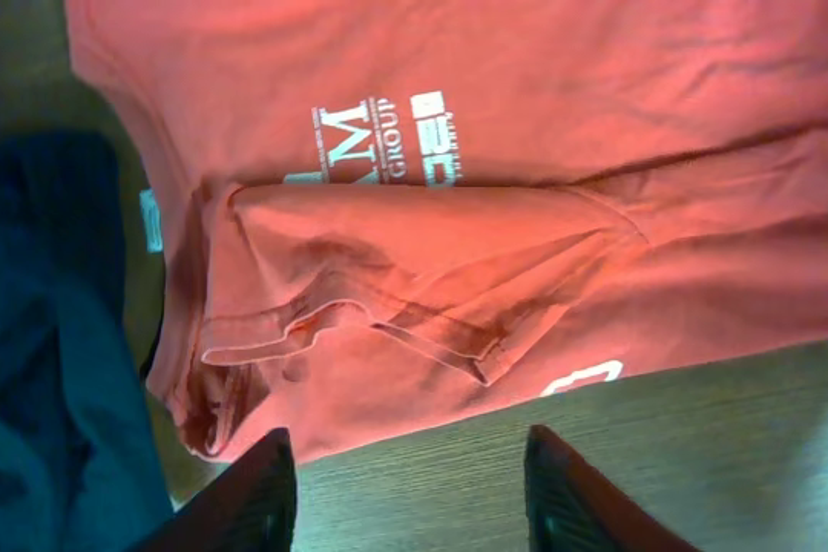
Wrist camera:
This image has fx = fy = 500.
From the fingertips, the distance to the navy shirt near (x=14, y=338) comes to 21.3 centimeters.
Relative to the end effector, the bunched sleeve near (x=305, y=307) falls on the left.
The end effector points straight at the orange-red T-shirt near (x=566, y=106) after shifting 7.4 centimeters right and 4.1 centimeters up.
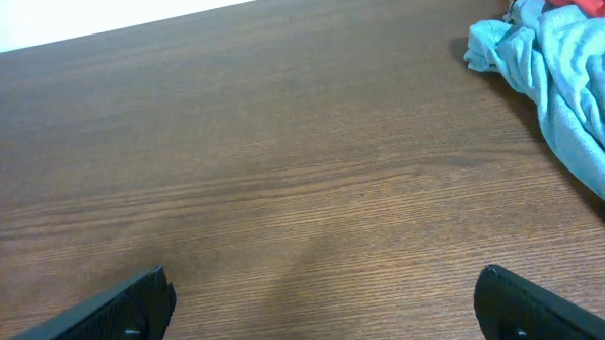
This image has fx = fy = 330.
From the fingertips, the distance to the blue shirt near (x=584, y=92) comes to 26.9 centimeters.
